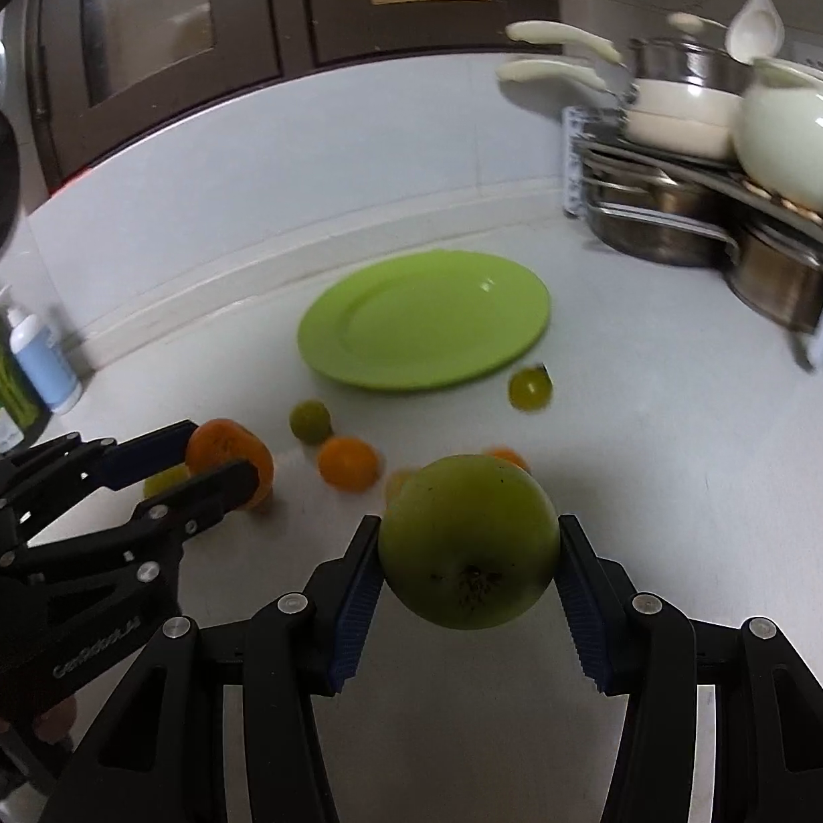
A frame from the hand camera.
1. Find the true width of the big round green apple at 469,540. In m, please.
Around 0.046 metres, I'd say.
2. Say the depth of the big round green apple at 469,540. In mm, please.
It's roughly 92 millimetres from the lens.
